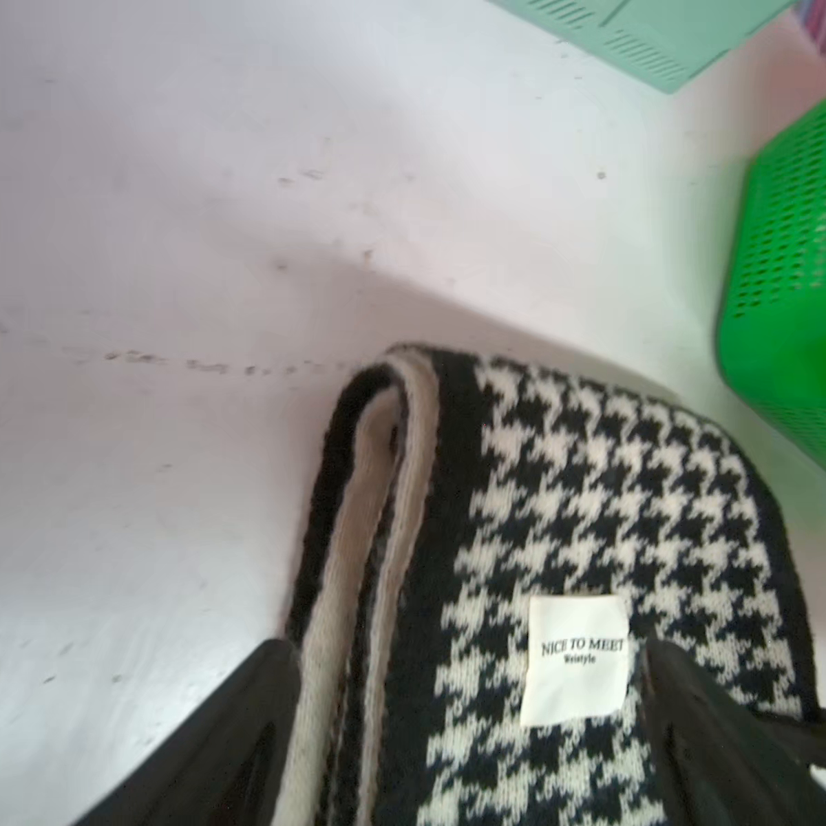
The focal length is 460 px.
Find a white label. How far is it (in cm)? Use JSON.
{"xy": [576, 681], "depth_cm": 19.1}
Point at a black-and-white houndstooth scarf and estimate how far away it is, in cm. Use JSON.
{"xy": [507, 480], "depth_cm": 18.3}
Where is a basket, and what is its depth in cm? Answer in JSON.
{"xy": [801, 354], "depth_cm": 25.6}
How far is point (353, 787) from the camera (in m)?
0.139
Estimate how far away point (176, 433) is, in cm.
15.4
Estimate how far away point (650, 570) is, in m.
0.189
